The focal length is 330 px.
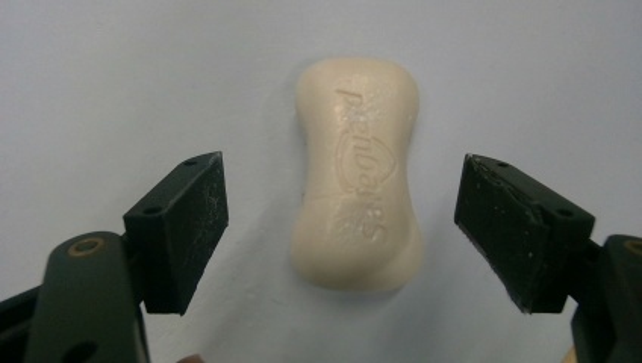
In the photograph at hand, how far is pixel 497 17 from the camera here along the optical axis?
0.548 feet

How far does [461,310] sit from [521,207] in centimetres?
8.6

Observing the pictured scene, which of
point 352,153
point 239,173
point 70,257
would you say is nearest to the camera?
point 70,257

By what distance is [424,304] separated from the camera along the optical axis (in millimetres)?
144

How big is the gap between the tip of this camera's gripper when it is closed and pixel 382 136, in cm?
2.8

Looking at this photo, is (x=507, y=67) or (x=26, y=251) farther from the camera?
(x=507, y=67)

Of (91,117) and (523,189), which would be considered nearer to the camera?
(523,189)

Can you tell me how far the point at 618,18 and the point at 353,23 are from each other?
0.138 meters

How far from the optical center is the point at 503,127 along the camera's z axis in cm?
15.8

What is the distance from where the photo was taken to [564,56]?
165 millimetres

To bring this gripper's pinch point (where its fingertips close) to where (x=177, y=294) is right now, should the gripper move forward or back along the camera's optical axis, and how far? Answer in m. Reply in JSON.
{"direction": "back", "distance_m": 0.032}

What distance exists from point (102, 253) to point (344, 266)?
0.245 ft

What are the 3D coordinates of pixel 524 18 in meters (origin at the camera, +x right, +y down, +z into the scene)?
(0.104, -0.084, 0.167)

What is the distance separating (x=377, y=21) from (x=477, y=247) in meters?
0.122

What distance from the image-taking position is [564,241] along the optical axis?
0.231 feet

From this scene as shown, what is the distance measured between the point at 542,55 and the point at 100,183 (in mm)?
222

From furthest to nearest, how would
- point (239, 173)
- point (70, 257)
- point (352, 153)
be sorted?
1. point (239, 173)
2. point (352, 153)
3. point (70, 257)

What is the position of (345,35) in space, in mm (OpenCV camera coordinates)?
(12, -72, 162)

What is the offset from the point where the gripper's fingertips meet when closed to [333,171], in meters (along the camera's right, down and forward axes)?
(0.000, 0.001, 0.015)

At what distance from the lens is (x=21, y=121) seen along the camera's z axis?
14.9 centimetres

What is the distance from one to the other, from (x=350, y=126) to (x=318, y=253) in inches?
1.92

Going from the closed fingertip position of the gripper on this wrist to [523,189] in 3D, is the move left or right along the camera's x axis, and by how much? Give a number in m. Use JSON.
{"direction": "right", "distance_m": 0.045}

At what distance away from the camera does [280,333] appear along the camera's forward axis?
14.0 centimetres

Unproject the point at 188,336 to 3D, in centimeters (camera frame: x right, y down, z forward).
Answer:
(-5.6, 6.5, 13.8)

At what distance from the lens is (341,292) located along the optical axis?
0.470ft

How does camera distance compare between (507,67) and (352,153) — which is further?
(507,67)

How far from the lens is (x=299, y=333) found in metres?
0.140
